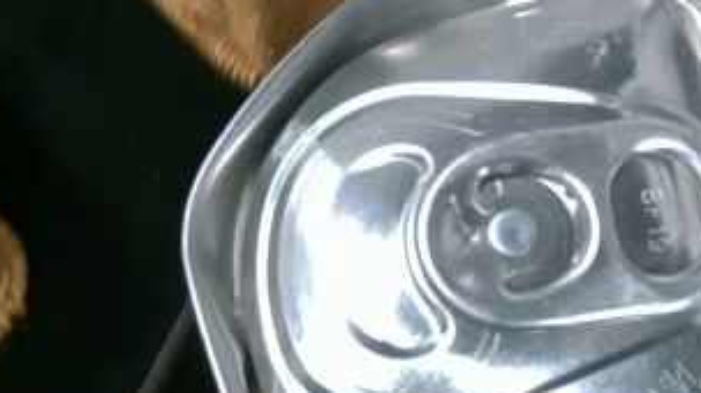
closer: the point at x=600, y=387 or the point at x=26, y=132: the point at x=600, y=387
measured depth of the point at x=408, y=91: 9.1 cm
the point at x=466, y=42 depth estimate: 9.4 cm
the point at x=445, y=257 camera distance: 8.0 cm
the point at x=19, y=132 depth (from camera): 24.0 cm
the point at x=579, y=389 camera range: 7.5 cm
